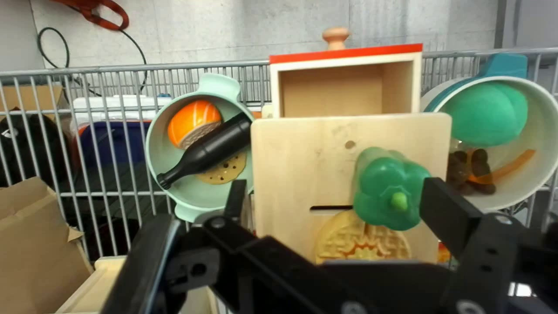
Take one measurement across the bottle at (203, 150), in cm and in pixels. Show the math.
True size ≈ 3.1 cm
Edges: (197, 140), (213, 166)
Apparent size = sqrt((213 - 197)^2 + (166 - 140)^2) = 31 px
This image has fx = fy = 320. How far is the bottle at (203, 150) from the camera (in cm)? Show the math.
Distance = focal length * true size / apparent size = 320 * 3.1 / 31 = 32.0 cm
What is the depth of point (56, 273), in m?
0.378
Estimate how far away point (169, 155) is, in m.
0.337
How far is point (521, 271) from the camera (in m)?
0.114
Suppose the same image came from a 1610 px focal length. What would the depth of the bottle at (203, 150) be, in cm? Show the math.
Distance = focal length * true size / apparent size = 1610 * 3.1 / 31 = 161.0 cm
